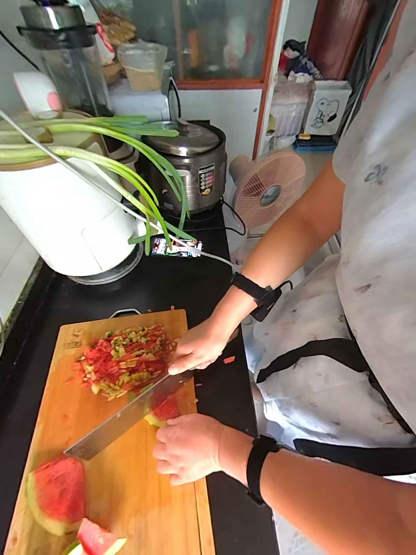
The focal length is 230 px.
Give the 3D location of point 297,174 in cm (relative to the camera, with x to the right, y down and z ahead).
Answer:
(41.3, -47.6, 106.6)

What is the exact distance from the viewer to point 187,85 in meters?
1.277

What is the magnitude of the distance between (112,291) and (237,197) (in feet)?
2.055

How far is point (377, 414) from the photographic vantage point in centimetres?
25.3

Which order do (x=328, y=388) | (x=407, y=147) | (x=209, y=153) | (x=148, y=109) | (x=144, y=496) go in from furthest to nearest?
(x=148, y=109) → (x=209, y=153) → (x=144, y=496) → (x=328, y=388) → (x=407, y=147)

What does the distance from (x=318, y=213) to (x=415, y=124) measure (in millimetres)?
175

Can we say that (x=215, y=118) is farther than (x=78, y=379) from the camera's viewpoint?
Yes

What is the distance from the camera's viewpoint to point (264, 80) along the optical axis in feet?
4.219

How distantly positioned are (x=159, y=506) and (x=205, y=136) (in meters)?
0.928

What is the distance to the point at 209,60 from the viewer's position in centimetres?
123.6

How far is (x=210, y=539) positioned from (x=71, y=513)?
210 mm

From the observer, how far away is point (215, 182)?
76.6cm

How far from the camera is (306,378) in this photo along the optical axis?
0.327m

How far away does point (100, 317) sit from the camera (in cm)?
66.7

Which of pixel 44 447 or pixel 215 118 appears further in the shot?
pixel 215 118

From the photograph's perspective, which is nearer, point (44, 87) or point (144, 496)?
point (144, 496)

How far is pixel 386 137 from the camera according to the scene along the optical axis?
0.170 m

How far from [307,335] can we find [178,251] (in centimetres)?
48.9

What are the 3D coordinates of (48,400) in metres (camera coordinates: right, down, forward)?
(-0.309, 0.239, 0.449)

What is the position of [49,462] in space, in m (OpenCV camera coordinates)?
(-0.265, 0.308, 0.386)

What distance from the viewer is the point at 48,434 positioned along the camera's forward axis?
1.354 ft

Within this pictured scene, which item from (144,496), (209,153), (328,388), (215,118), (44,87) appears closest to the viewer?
(328,388)

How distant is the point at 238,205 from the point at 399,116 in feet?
2.865
